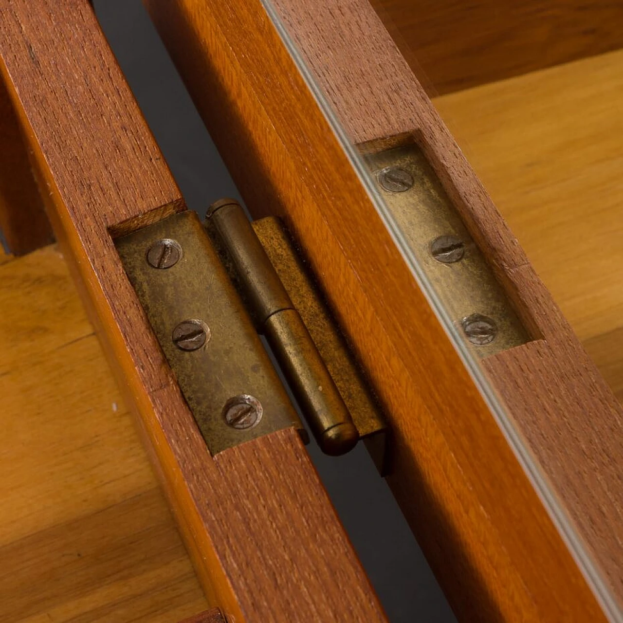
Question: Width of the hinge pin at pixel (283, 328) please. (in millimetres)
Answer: 9 millimeters

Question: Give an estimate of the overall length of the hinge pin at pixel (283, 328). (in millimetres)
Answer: 64 millimeters

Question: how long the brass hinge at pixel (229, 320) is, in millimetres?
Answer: 76 millimeters

